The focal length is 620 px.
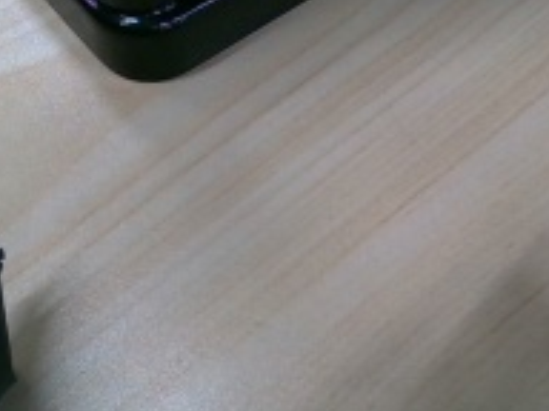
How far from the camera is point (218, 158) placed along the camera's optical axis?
113 mm

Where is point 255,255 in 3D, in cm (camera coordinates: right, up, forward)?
(-0.3, -0.8, 10.5)

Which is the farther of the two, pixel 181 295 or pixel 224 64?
pixel 224 64

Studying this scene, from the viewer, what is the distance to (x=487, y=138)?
0.118 metres

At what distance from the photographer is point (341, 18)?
0.429ft

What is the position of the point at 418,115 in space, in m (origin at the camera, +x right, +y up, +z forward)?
(0.027, 0.017, 0.120)

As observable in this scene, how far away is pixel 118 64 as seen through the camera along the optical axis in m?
0.118

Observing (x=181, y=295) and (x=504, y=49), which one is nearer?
(x=181, y=295)

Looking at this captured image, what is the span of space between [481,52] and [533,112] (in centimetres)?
1.7

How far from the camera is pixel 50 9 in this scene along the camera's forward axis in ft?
0.422

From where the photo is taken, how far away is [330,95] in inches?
4.77

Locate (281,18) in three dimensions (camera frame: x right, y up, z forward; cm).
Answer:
(0.1, 3.9, 13.0)

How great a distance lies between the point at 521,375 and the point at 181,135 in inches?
2.78

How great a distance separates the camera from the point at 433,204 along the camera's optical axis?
0.111 metres

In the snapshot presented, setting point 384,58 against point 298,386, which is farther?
point 384,58

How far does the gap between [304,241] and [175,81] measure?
0.137ft

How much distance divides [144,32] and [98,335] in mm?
54

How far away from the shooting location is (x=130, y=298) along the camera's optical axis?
0.100 m

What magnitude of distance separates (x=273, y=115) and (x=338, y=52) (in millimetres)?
21

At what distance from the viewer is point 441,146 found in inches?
4.60
